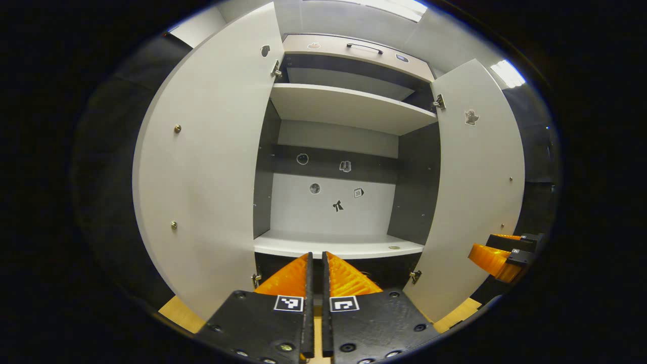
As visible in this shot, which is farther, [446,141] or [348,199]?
[348,199]

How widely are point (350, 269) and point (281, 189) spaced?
465mm

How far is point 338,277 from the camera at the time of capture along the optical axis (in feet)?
0.32

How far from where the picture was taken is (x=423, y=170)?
388 mm

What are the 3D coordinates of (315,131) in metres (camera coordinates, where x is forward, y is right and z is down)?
(0.546, -0.023, -0.213)

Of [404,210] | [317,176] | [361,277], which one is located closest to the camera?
[361,277]

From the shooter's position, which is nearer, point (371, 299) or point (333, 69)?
point (371, 299)

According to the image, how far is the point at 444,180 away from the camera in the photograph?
305mm

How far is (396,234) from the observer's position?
0.49 m

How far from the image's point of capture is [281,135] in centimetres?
53.0

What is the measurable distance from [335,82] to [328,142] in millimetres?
246

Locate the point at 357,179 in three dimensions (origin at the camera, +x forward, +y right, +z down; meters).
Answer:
(0.556, 0.122, -0.021)

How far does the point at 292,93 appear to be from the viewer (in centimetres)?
33.4

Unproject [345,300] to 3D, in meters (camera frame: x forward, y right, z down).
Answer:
(0.066, 0.013, 0.071)

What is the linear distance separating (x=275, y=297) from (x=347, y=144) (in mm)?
558

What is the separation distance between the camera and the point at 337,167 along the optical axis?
55.9 cm

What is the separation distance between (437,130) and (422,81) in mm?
184

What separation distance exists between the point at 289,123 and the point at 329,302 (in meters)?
0.58

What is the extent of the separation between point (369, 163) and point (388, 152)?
0.10 m

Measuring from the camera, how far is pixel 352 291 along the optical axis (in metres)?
0.08

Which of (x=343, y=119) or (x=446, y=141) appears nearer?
(x=446, y=141)

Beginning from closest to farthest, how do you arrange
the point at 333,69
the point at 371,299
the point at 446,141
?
the point at 371,299
the point at 446,141
the point at 333,69

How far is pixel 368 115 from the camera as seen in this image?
0.41 m
